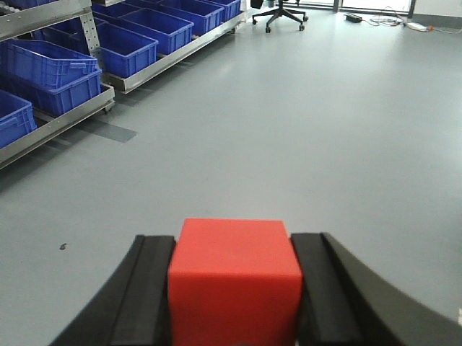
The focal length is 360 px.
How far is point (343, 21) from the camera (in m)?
3.792
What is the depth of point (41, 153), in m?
1.945
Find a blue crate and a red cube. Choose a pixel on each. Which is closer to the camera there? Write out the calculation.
Blue crate: at (162, 21), depth ≈ 283.7 cm
Red cube: at (234, 274), depth ≈ 9.0 cm
Comparison: 9.0 < 283.7
Closer: red cube
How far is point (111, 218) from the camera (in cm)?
151.9
